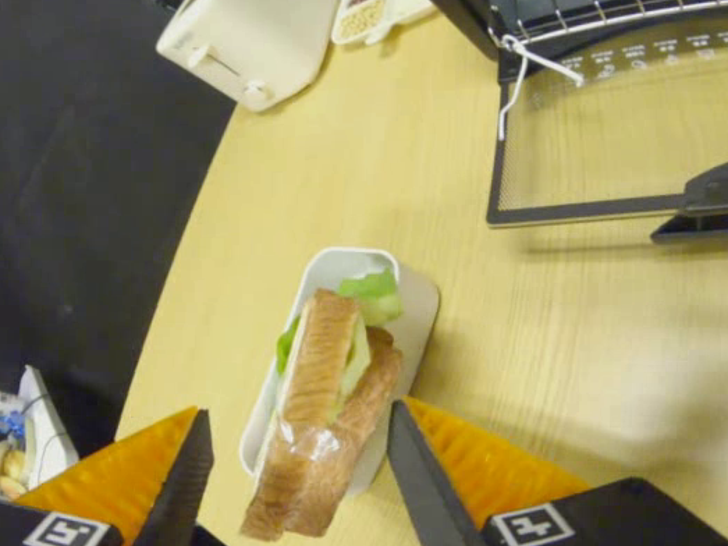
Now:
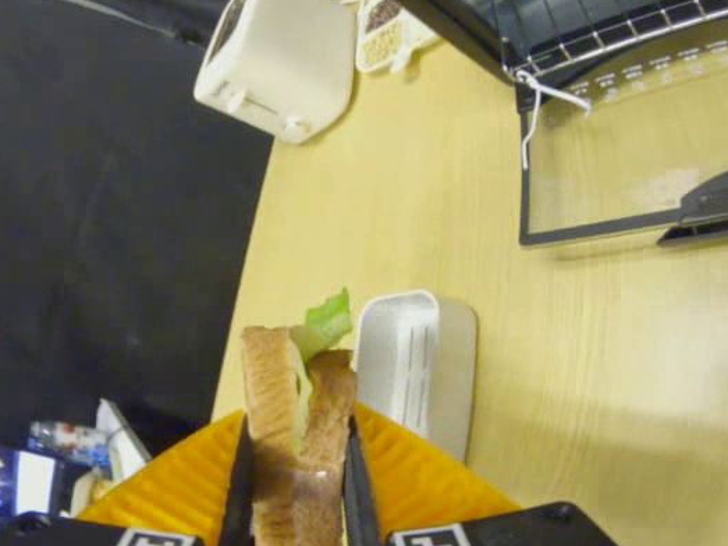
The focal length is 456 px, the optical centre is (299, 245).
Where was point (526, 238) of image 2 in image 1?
[495, 216]
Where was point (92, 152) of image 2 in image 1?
[51, 106]
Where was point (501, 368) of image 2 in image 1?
[446, 367]
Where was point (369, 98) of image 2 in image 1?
[339, 70]
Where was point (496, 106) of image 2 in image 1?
[474, 86]
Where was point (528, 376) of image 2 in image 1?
[476, 379]
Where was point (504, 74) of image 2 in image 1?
[489, 40]
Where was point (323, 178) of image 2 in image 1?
[279, 150]
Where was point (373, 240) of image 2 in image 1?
[321, 216]
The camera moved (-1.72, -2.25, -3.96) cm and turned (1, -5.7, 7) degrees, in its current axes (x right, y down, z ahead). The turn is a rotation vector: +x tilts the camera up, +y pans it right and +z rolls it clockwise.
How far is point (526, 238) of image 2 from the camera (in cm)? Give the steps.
In image 1: (495, 216)
Lens distortion: too large to triangulate
Depth ≈ 25.9 cm
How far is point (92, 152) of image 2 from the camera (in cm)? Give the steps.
In image 1: (51, 106)
Lens distortion: too large to triangulate
Depth ≈ 83.0 cm
